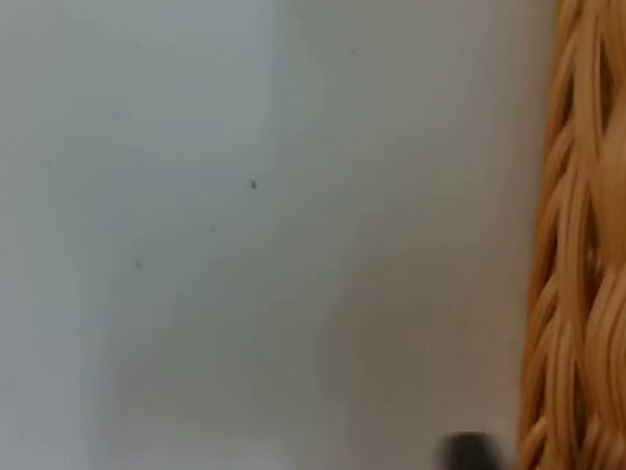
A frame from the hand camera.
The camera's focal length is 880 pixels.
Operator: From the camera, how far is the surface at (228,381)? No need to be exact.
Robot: It's about 6 inches away.
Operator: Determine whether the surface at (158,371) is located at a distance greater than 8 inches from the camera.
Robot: No.
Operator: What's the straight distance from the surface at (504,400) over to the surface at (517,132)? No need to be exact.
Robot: Approximately 2 inches.
